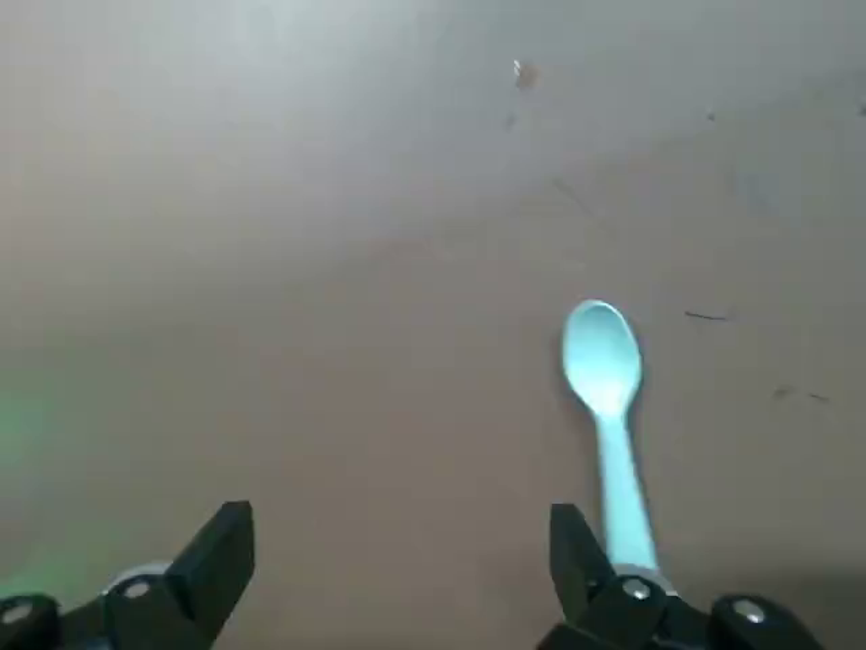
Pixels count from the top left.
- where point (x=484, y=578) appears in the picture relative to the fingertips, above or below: Below
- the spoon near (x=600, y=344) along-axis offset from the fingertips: 9.5 centimetres
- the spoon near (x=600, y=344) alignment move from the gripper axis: Right 8.6 centimetres / up 3.6 centimetres
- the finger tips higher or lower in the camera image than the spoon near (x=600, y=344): Lower
